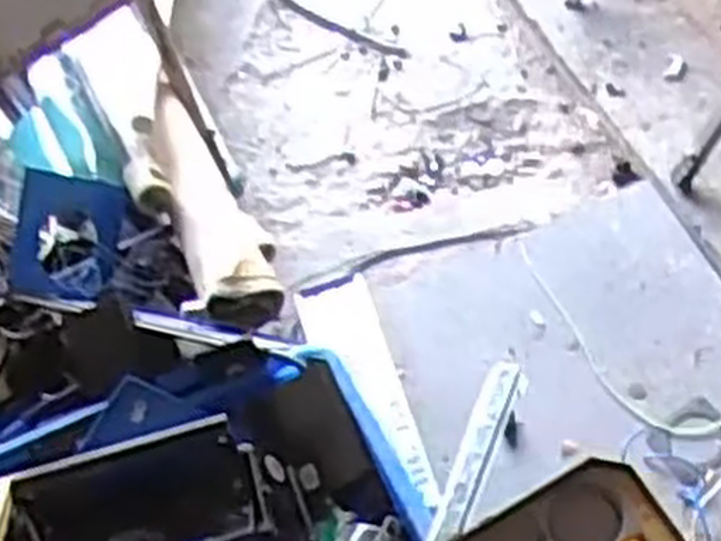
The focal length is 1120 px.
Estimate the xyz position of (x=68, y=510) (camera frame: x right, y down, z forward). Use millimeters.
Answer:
(-277, 236, 1186)

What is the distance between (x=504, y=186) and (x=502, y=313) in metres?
0.328

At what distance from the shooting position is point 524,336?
171.0 centimetres

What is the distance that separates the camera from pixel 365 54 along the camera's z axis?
7.697 feet

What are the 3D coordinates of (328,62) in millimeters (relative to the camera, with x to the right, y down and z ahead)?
(-57, -424, 2375)

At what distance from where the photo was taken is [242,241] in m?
1.549

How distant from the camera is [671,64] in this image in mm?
1976

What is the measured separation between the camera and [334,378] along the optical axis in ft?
4.190

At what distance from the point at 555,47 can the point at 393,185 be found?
1.463 feet

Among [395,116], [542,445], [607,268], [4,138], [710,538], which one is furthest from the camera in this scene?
[395,116]

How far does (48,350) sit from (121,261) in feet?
0.470

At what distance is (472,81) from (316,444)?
1.090 metres

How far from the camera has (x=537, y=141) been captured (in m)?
2.031

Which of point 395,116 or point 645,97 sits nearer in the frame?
point 645,97

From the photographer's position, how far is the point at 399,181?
81.38 inches

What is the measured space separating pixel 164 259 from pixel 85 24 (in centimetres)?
53.0

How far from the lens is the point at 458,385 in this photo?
66.49 inches

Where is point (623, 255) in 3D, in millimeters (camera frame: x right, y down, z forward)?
(419, -24, 1769)

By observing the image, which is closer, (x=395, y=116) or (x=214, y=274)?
(x=214, y=274)

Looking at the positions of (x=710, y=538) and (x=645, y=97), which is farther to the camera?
(x=645, y=97)

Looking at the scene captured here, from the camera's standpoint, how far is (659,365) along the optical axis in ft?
5.279

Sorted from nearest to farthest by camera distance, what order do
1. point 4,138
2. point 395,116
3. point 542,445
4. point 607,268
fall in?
point 542,445 < point 607,268 < point 4,138 < point 395,116

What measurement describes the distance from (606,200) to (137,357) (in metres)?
0.812
